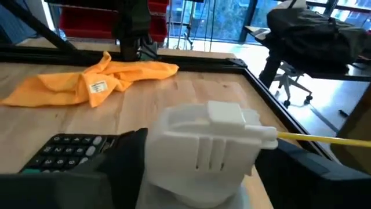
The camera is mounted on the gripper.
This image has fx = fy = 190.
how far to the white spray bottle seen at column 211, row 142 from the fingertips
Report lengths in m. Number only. 0.03
